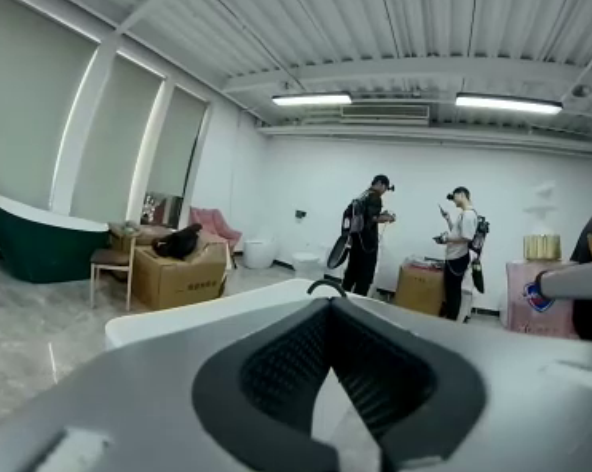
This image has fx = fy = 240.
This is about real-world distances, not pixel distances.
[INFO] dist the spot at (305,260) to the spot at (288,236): 1.13 meters
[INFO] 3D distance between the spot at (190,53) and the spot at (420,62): 3.10 meters
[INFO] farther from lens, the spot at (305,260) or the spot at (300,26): the spot at (305,260)
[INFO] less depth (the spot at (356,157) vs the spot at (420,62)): the spot at (420,62)
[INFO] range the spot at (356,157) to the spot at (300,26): 2.56 meters
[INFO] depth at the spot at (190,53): 2.72 meters
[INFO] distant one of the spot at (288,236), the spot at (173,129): the spot at (288,236)
